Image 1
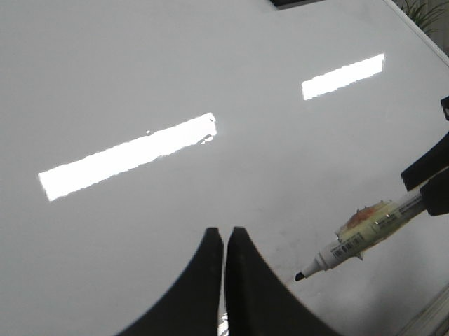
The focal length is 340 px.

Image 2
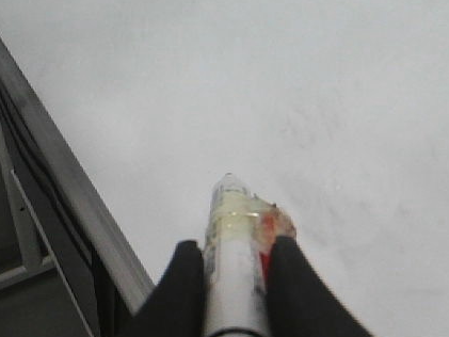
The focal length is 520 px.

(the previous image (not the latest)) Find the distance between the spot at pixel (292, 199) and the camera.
346 millimetres
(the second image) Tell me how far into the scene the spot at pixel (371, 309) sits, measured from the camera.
228 millimetres
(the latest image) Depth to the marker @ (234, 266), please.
107 millimetres
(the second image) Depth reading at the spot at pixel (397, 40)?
250 millimetres
